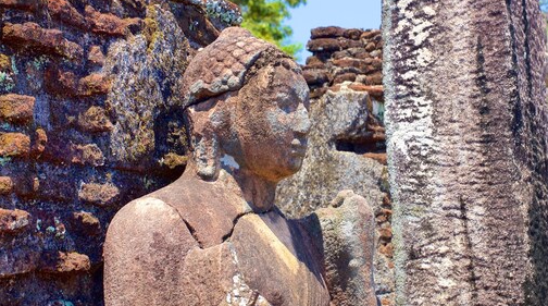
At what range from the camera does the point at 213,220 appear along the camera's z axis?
3533mm

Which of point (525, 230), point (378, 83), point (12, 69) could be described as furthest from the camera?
point (378, 83)

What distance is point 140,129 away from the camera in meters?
3.91

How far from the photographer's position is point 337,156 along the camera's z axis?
20.3 feet

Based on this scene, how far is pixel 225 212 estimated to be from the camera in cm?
361

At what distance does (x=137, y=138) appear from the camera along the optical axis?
3897 mm

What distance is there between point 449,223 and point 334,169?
382 cm

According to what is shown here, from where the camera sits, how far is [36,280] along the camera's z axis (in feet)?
11.4

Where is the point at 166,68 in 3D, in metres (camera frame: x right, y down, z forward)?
(-0.39, -0.31, 4.07)

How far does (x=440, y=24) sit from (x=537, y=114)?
0.31m

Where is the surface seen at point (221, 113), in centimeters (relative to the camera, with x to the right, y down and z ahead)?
(-18, -13, 374)

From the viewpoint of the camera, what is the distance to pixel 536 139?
2.45m

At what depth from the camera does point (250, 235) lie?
361 centimetres

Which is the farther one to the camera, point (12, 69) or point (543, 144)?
point (12, 69)

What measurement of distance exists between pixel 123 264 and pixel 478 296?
1400 mm

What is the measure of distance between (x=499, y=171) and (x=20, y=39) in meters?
1.80

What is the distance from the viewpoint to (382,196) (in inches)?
245

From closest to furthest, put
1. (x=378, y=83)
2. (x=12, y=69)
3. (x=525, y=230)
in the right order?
(x=525, y=230) < (x=12, y=69) < (x=378, y=83)

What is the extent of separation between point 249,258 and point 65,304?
0.61 meters

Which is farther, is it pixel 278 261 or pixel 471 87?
pixel 278 261

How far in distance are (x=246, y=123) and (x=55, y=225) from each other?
0.71m

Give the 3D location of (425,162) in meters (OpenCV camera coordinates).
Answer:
(0.33, 0.02, 2.40)

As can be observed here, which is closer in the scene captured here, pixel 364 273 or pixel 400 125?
pixel 400 125
